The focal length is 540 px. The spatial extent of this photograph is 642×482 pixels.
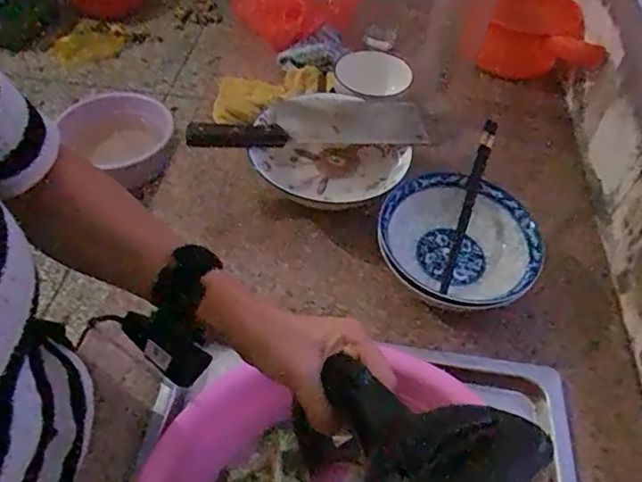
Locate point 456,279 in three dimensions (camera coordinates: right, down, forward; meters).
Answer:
(0.153, 0.044, 0.606)

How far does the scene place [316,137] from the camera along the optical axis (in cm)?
66.4

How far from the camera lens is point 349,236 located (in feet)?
2.144

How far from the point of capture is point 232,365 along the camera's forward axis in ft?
1.778

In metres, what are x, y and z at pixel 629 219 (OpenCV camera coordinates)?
(0.355, -0.025, 0.618)

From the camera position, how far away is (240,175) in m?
0.713

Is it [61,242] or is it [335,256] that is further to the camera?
[335,256]

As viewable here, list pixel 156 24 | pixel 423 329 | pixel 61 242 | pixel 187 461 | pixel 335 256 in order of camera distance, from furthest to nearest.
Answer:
pixel 156 24 → pixel 335 256 → pixel 423 329 → pixel 187 461 → pixel 61 242

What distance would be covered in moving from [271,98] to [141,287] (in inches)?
16.52

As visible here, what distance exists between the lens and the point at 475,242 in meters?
0.642

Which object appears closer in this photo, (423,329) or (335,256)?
(423,329)

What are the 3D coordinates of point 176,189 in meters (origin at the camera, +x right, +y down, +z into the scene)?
(-0.183, -0.065, 0.678)

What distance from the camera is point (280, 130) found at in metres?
0.648

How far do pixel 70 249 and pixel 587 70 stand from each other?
712mm

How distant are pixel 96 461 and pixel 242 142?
1.214 feet

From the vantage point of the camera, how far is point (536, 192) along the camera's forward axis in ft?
2.562

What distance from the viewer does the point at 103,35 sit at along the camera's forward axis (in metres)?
2.014

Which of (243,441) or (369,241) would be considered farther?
(369,241)

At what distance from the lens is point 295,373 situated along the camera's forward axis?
1.153 feet

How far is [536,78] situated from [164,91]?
146.4 centimetres

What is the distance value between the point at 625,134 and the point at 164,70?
1715 mm

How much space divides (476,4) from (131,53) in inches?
60.18

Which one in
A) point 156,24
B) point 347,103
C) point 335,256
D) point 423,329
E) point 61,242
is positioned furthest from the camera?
point 156,24
